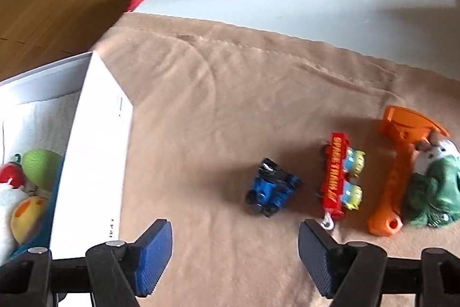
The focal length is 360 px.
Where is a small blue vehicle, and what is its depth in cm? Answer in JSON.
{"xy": [273, 187], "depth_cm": 36.7}
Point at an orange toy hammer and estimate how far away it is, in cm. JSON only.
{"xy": [405, 127], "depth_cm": 35.3}
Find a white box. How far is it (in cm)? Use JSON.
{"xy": [87, 211], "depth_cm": 34.6}
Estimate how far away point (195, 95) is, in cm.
48.6
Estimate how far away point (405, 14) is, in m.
0.490
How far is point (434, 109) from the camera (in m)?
0.394
